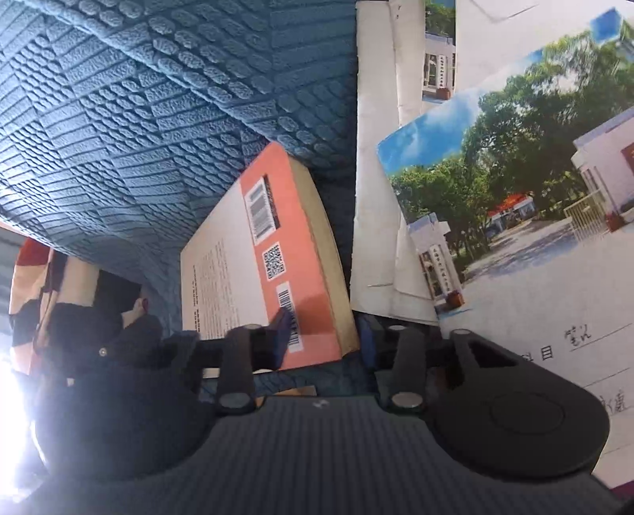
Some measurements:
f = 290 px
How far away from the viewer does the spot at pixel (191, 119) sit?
Close to 0.174 meters.
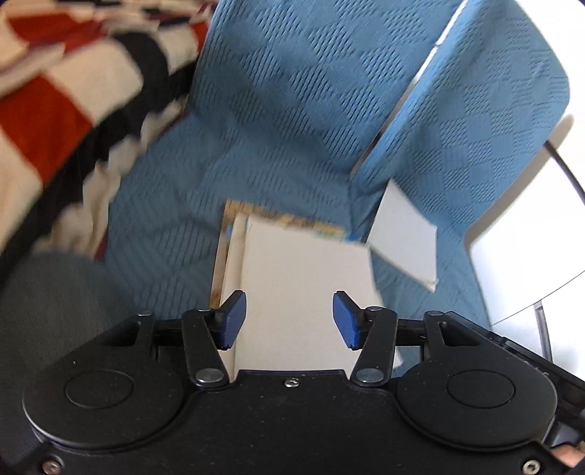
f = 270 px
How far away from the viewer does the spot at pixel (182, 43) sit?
Close to 0.367 meters.
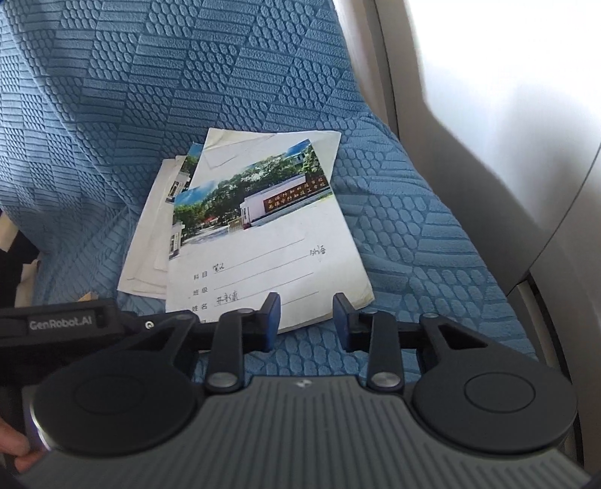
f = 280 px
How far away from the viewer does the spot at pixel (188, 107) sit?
Close to 0.293 meters.
